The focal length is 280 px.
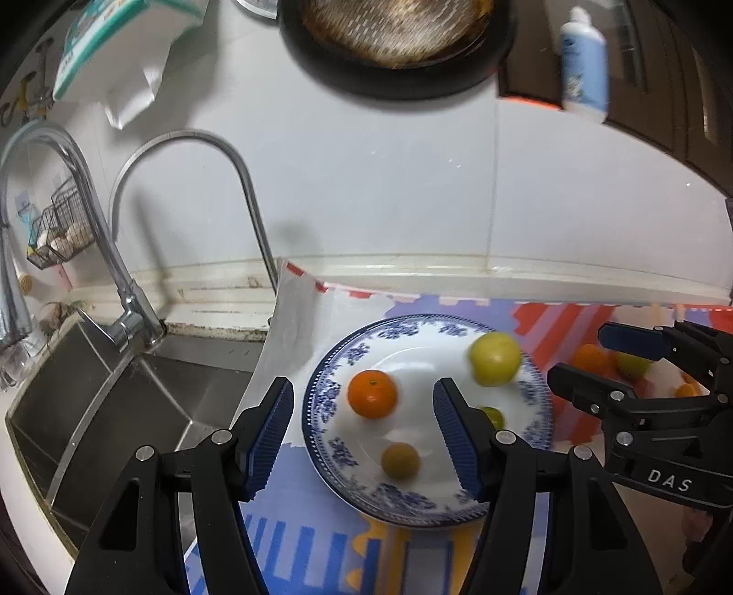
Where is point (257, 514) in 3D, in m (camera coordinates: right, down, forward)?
(-0.081, 0.156, 0.164)

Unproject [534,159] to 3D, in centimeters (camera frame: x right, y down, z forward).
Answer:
(18.0, -16.0, 22.4)

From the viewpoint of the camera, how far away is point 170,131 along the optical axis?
0.808 feet

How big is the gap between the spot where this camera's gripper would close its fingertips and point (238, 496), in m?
0.081

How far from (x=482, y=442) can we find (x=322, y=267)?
0.305 meters

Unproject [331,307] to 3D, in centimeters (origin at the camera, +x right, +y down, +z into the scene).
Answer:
(-3.5, -0.5, 31.8)

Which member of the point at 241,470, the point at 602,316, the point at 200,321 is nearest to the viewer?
the point at 241,470

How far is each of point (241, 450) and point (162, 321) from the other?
1.422 ft

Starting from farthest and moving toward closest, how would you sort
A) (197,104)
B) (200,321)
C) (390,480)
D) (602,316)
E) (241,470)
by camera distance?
1. (200,321)
2. (602,316)
3. (197,104)
4. (390,480)
5. (241,470)

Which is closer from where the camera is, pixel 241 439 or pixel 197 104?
pixel 241 439

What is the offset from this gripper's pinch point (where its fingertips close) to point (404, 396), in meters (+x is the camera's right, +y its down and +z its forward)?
(0.037, 0.040, 0.111)

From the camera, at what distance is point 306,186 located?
0.948 ft

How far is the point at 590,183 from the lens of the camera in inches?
8.62

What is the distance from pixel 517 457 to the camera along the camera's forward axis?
6.2cm

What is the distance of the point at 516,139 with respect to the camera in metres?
0.216

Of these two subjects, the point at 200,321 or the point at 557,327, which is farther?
the point at 200,321

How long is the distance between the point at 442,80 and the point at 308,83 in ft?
0.435

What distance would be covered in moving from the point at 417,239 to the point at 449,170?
8.9cm

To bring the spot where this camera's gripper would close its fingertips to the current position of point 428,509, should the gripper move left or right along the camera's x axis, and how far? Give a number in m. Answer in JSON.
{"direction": "right", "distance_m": 0.045}

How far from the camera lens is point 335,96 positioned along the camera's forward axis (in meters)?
0.220

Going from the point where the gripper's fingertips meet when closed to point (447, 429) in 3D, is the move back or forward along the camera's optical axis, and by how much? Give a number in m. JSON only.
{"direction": "back", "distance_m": 0.036}

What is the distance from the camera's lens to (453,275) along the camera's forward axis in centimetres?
31.7

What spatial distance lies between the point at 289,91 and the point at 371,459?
1.153 ft

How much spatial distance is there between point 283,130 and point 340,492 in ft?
1.107

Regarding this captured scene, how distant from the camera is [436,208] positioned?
284 mm

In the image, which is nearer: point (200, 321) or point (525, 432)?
point (525, 432)

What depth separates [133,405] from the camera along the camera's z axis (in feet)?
0.902
